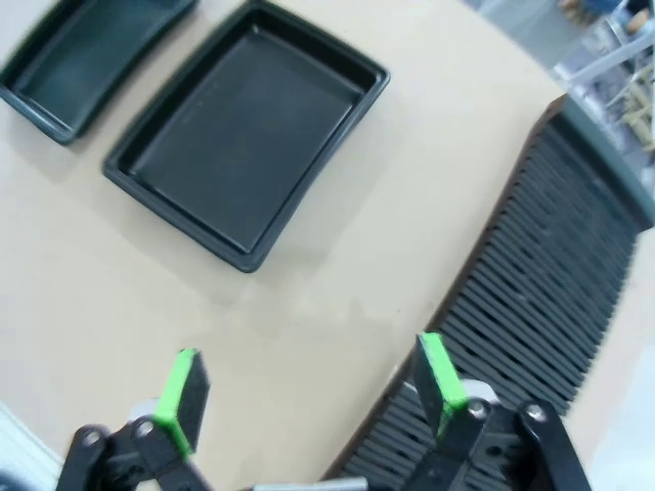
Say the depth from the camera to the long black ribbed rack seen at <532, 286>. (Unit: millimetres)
279 millimetres.
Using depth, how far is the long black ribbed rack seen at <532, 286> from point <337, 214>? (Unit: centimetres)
17.5 centimetres.
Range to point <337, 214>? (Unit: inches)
10.9 inches.
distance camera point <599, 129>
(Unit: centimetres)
28.2 centimetres.
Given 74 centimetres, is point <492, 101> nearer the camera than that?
Yes.
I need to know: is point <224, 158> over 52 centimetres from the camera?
No.
